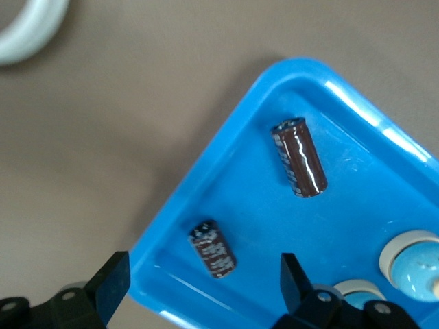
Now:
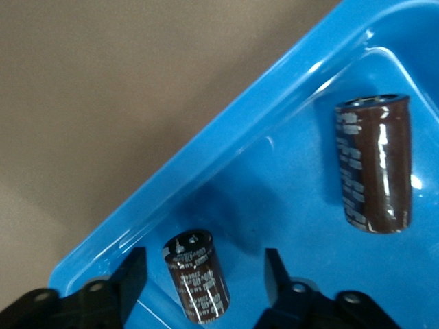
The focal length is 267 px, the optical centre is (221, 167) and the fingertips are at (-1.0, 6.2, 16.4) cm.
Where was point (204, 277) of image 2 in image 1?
[217, 247]
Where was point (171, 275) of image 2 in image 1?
[196, 250]
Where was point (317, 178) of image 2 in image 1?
[271, 172]
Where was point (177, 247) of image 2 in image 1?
[196, 233]
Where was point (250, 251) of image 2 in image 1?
[244, 226]
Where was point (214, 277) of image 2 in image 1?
[224, 246]
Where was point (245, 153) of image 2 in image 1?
[226, 166]
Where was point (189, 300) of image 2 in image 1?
[210, 264]
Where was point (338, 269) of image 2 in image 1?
[300, 225]
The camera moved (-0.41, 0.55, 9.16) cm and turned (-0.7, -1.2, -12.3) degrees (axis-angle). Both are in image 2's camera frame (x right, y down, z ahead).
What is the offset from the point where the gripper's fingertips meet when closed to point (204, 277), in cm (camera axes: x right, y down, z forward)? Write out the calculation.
Same point in image 1: (217, 247)
Lens distortion: small
Corrected for the turn = (217, 247) rotated by (0.7, 1.2, 12.3) degrees = (206, 241)
Parallax in y = 241 - 277 = -36 px
Pixels from centre = 241 - 167 = 74 px
Depth = (focal length * move down - pixels from centre * move ahead) / parallax = (267 * 0.55 - 74 * 9.16) / (-36) = (146.85 - 677.84) / (-36) = -530.99 / (-36) = 14.7 cm
Right of the camera = (x - centre x) * depth / focal length = (204 - 221) * 14.7 / 267 = -0.9 cm
Down from the camera = (y - centre y) * depth / focal length = (277 - 167) * 14.7 / 267 = 6.1 cm
Offset = (right, down, depth) - fingertips = (-0.9, 6.1, 14.7) - (-1.0, 6.2, 16.4) = (0.1, -0.1, -1.7) cm
Between the fingers? yes
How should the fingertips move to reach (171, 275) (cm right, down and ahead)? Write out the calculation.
Same point in image 1: (196, 250)
Lens distortion: small
Corrected for the turn = (196, 250) rotated by (0.7, 1.2, 12.3) degrees = (185, 240)
Parallax in y = 240 - 275 = -35 px
Pixels from centre = 240 - 167 = 73 px
Depth = (focal length * move down - pixels from centre * move ahead) / parallax = (267 * 0.55 - 73 * 9.16) / (-35) = (146.85 - 668.68) / (-35) = -521.83 / (-35) = 14.9 cm
Right of the camera = (x - centre x) * depth / focal length = (171 - 221) * 14.9 / 267 = -2.8 cm
Down from the camera = (y - centre y) * depth / focal length = (275 - 167) * 14.9 / 267 = 6.0 cm
Offset = (right, down, depth) - fingertips = (-2.8, 6.0, 14.9) - (-1.0, 6.2, 16.4) = (-1.8, -0.2, -1.5) cm
Between the fingers? yes
